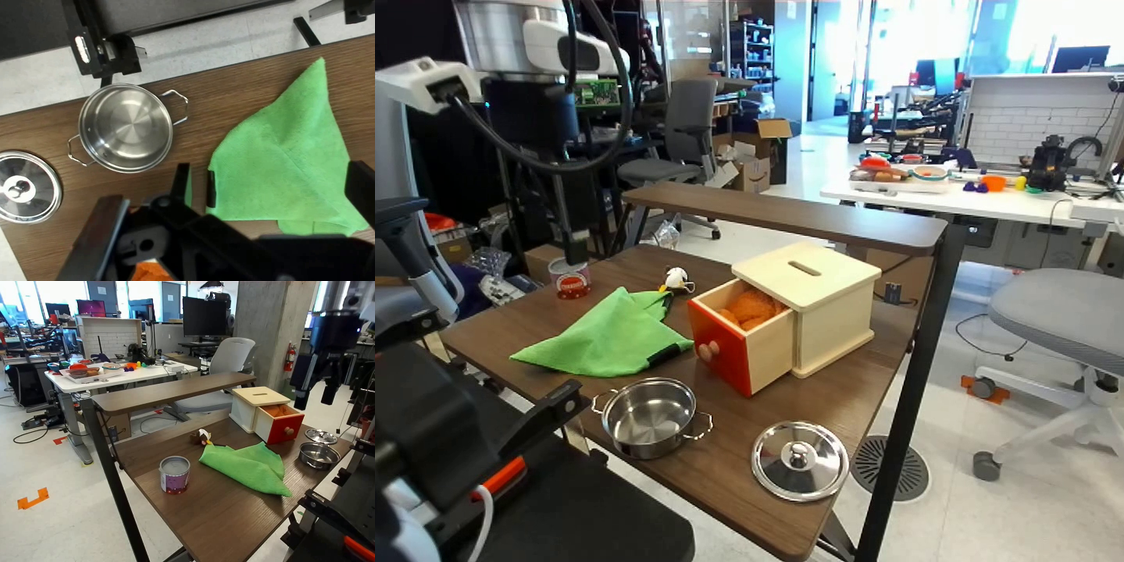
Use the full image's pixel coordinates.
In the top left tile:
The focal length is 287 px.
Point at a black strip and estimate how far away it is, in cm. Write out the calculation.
Position in the image: (211, 189)
Edges: (211, 170), (211, 207)
Span in the image = 207 − 170 = 37 px
True span ≈ 4.6 cm
Distance = focal length × true span ÷ span in the image = 287 × 4.6 ÷ 37 = 35.7 cm
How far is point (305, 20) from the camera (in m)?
0.944
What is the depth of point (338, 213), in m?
0.358
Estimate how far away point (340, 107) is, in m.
0.345
